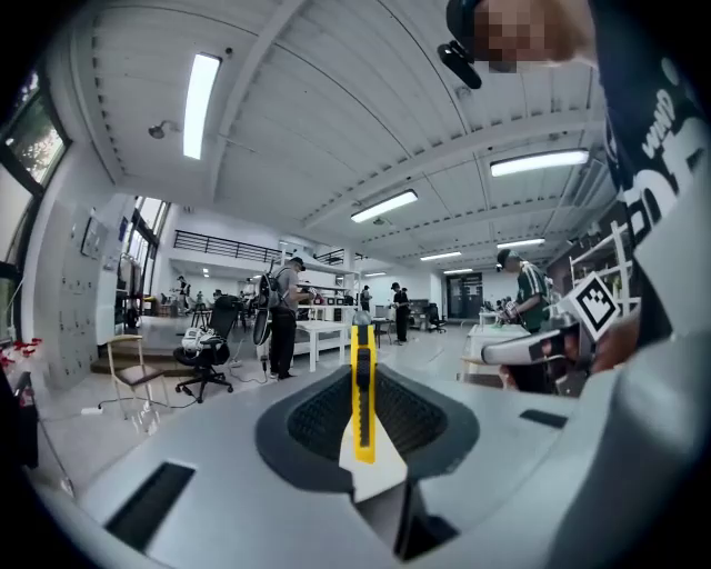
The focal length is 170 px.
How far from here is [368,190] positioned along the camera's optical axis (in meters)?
2.36

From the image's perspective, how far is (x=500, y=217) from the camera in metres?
2.59

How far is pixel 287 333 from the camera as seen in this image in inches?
79.81

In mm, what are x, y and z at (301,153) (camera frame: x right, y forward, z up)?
(-736, 1819, 1717)

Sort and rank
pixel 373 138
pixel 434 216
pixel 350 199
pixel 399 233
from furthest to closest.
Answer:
pixel 399 233, pixel 434 216, pixel 350 199, pixel 373 138

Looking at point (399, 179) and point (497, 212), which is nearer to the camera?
point (399, 179)

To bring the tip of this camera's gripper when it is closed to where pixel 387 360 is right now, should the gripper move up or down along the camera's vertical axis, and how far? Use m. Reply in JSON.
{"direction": "down", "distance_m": 1.427}

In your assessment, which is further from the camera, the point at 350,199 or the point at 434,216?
the point at 434,216

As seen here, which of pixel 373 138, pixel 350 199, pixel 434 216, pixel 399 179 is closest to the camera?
pixel 373 138

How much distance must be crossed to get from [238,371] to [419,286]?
530.4 cm

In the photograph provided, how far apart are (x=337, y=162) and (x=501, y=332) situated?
113.98 inches

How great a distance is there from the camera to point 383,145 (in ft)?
5.55

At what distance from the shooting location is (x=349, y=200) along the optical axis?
103.00 inches

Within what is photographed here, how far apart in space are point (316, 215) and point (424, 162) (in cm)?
228.7

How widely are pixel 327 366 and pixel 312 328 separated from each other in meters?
1.02

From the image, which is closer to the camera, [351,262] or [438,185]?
[438,185]

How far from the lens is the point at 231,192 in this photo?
243.0 cm

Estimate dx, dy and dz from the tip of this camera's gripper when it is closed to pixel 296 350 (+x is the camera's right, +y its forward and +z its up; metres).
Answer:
(-1.228, 2.980, -1.260)

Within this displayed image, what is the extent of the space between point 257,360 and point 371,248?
410.9 centimetres

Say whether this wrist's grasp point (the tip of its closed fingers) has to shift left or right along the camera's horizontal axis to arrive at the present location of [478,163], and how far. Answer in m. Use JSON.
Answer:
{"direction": "right", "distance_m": 1.649}

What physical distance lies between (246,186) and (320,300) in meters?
2.56

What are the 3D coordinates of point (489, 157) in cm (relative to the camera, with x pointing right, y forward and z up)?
(172.8, 154.5, 167.4)

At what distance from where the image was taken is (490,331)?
151.5 centimetres

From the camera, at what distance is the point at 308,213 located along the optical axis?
338.1cm

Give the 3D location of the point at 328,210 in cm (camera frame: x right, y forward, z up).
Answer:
(-55.5, 299.1, 139.5)

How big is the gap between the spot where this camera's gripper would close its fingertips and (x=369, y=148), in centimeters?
240.7

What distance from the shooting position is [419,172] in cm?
211.0
